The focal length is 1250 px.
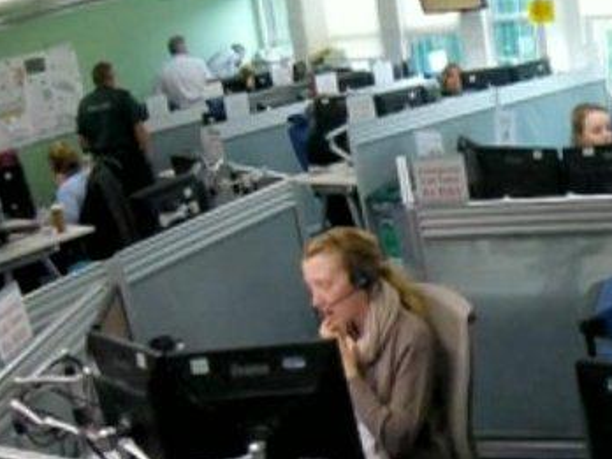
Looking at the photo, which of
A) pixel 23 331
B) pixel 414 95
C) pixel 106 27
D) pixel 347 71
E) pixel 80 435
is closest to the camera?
pixel 80 435

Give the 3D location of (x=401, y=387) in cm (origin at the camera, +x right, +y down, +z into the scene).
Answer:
(27, 44, 349)

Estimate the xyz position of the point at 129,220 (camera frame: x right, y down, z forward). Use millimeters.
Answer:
(-1038, -44, 7795)

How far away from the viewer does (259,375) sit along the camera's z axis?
2.96 metres

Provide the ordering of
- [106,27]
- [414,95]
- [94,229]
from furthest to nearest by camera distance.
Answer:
[106,27], [414,95], [94,229]

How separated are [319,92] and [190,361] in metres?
7.77

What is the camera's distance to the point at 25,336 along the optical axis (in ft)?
12.6

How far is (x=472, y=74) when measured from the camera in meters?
10.6

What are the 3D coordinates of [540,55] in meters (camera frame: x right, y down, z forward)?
(2.52, -1.89, 13.44)

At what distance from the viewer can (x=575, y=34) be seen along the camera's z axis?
13158 mm

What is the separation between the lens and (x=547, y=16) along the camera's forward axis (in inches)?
493

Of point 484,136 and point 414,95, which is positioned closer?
point 484,136

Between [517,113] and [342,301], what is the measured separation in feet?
16.8

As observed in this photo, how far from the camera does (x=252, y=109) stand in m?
11.1

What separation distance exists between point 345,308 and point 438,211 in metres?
1.40

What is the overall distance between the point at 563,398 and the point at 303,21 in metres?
11.5

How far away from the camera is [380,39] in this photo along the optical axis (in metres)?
15.4

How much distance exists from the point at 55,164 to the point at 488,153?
3.94 meters

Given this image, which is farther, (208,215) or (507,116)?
(507,116)

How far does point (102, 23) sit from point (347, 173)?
23.8 ft

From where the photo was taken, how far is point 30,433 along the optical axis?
3.31 meters

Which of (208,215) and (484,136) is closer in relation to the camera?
(208,215)

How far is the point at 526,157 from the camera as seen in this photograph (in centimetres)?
583
